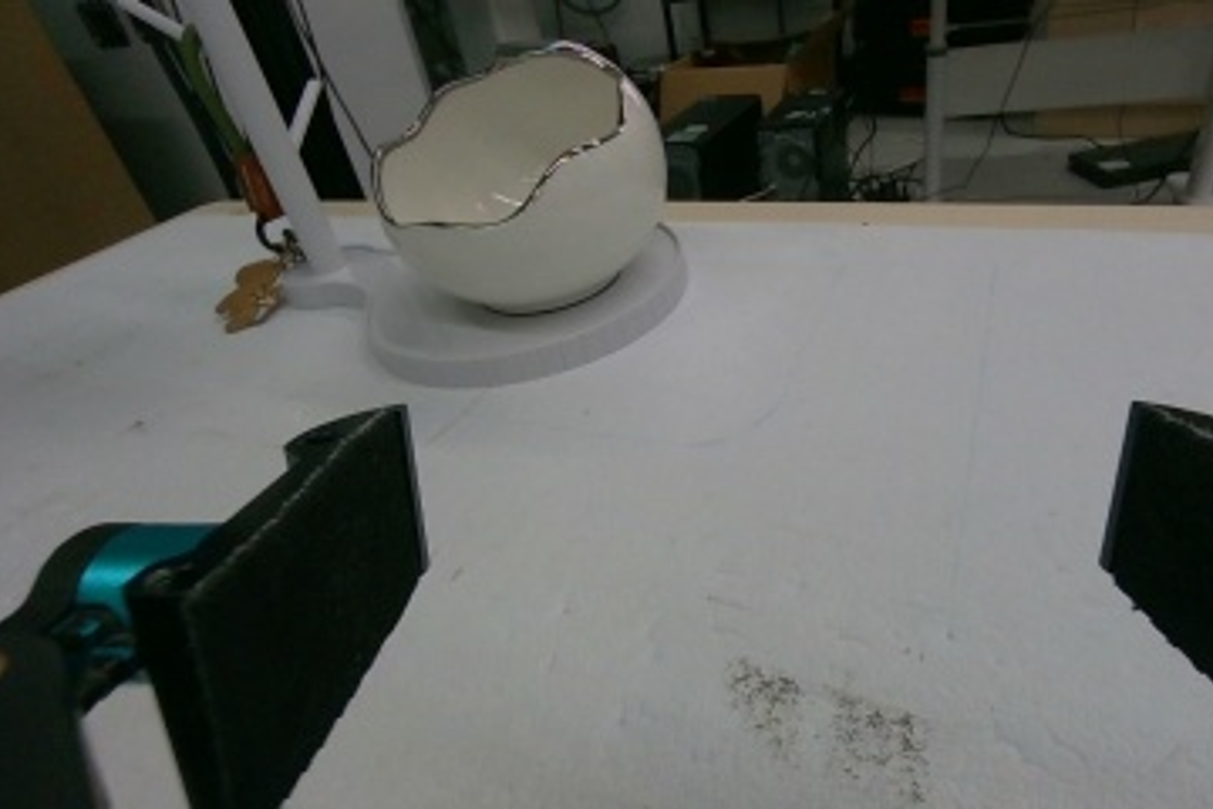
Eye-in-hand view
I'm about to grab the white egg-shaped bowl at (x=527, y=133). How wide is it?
Something like 4.9 inches.
